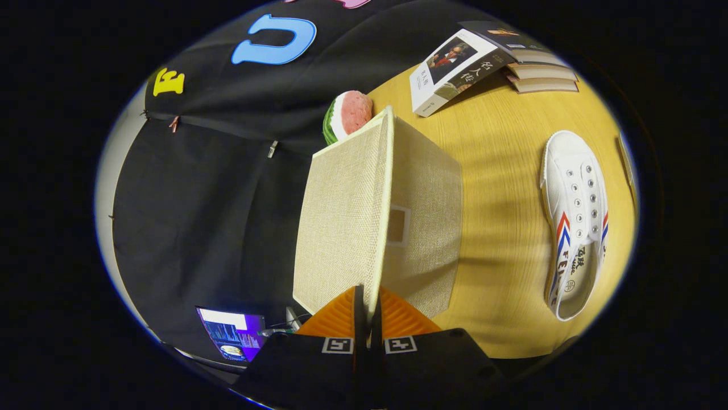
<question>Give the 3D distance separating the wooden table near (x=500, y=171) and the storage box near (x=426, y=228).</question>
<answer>Approx. 16.8cm.</answer>
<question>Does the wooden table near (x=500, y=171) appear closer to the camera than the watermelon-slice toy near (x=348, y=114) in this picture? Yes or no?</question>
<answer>Yes.</answer>
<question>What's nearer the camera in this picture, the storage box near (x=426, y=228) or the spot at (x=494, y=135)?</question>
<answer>The storage box near (x=426, y=228).</answer>
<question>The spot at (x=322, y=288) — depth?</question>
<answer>Approx. 19.6cm.</answer>
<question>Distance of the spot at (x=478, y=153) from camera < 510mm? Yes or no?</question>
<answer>Yes.</answer>
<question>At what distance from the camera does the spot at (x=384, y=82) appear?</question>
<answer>Approx. 57.4cm.</answer>
